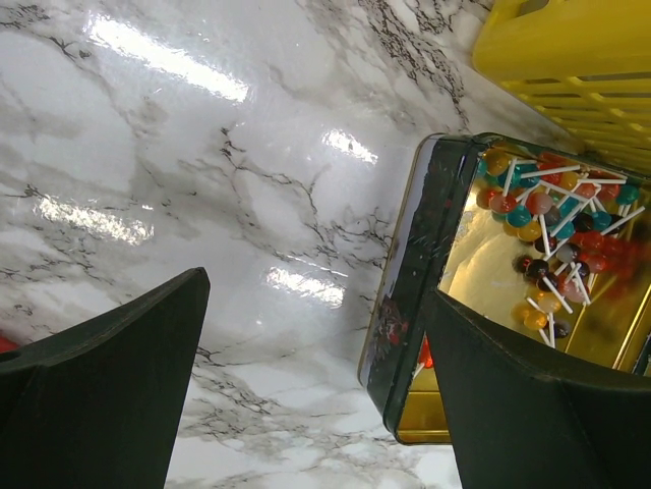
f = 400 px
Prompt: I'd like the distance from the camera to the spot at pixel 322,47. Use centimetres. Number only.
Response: 20

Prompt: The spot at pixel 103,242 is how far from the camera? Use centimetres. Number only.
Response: 20

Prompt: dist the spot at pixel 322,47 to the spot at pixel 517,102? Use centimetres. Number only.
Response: 12

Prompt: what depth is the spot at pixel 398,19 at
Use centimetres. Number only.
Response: 20

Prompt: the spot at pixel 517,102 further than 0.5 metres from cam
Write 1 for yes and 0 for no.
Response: 0

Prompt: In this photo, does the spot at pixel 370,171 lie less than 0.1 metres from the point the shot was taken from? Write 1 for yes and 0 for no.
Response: 0

